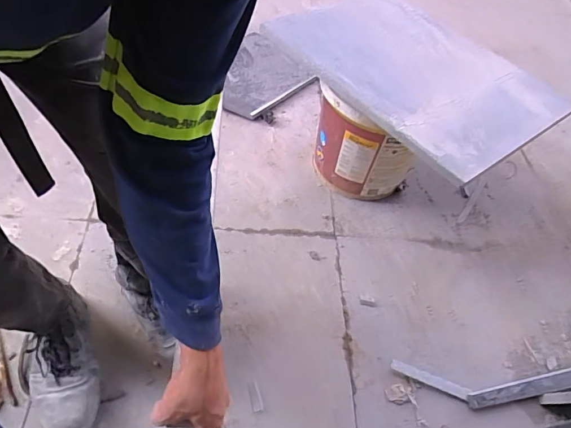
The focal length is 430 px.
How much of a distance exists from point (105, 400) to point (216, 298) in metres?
0.499

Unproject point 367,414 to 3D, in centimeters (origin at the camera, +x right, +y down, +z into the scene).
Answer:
(15.9, 38.9, 84.7)

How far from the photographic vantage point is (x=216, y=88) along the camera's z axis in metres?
0.354

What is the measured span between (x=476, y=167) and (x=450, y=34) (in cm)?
47.4

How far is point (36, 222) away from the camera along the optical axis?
101.0cm

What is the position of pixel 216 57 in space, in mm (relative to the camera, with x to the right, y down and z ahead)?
(-54, -122, 329)

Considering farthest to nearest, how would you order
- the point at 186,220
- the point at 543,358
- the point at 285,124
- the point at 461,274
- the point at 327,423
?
the point at 285,124 → the point at 461,274 → the point at 543,358 → the point at 327,423 → the point at 186,220

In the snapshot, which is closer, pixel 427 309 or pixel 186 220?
pixel 186 220

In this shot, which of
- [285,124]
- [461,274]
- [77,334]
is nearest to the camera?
[77,334]

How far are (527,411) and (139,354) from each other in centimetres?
78.4

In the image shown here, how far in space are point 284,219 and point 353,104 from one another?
1.154ft

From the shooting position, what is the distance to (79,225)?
3.338 ft

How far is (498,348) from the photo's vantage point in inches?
38.41

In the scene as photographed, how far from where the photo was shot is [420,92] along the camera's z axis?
93.2 cm

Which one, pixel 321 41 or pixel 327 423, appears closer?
pixel 327 423

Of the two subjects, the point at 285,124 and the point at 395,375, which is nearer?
the point at 395,375

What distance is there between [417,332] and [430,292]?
0.115 meters

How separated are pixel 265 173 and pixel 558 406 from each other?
0.834 m

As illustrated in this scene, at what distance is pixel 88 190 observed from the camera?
3.524 feet

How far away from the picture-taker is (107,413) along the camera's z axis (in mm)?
769

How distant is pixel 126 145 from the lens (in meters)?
0.389

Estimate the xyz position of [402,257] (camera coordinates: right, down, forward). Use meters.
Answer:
(0.292, 0.109, 1.095)

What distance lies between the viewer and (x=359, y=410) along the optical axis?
0.847 metres
